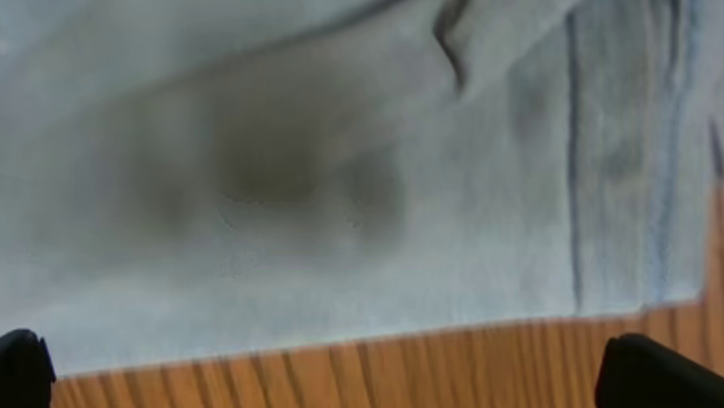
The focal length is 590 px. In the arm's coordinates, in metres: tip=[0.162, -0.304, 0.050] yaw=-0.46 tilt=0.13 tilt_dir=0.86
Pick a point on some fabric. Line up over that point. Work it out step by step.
Fabric: pixel (306, 104)
Going straight down, the gripper lands at: (317, 214)
Offset right in the picture ~ -0.002 m
Offset up in the picture ~ 0.029 m
Picture right, in the arm's axes = (cos(yaw), sin(yaw)) = (cos(-0.46), sin(-0.46)) = (0.896, -0.444)
Picture up, in the arm's axes = (-sin(yaw), cos(yaw)) = (0.444, 0.896)
Move = offset right * picture right + offset up * picture up = -0.002 * (0.896, -0.444) + 0.029 * (0.444, 0.896) = (0.011, 0.027) m
Target = tip + move = (0.162, -0.304) + (0.011, 0.027) = (0.173, -0.277) m
Distance to move = sqrt(0.011**2 + 0.027**2) = 0.029 m
Lined up before moving (within 0.02 m)? 0.029 >= 0.02, so no
